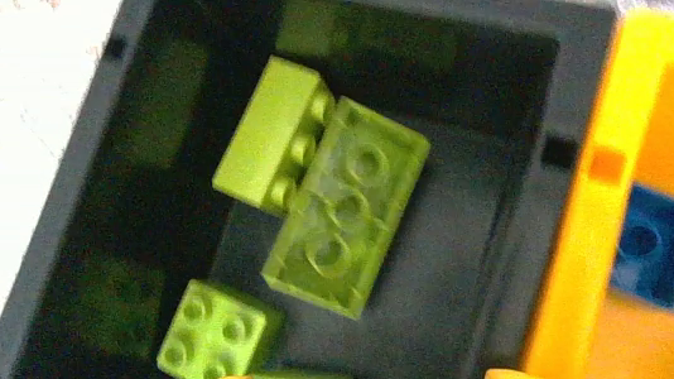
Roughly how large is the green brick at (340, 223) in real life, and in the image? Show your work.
Real size ≈ 6.4 cm
Opposite edges: (307, 299), (388, 119)
Size in the image = √((388 - 307)² + (299 - 119)²) = 197 px
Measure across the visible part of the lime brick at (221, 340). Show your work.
Real size ≈ 3.4 cm
Opposite edges: (173, 320), (264, 359)
Size in the image = √((264 - 173)² + (359 - 320)²) = 99 px
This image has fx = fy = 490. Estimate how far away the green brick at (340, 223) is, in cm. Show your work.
Distance = focal length · real size / size in the image = 490 · 6.4 / 197 = 15.9 cm
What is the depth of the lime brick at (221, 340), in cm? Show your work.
Distance = focal length · real size / size in the image = 490 · 3.4 / 99 = 16.8 cm
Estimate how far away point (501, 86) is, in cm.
14.0
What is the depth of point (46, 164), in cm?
21.9
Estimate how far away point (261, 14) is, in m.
0.141
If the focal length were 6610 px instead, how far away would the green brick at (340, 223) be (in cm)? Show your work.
Distance = focal length · real size / size in the image = 6610 · 6.4 / 197 = 214.7 cm
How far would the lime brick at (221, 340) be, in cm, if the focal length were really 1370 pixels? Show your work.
Distance = focal length · real size / size in the image = 1370 · 3.4 / 99 = 47.1 cm
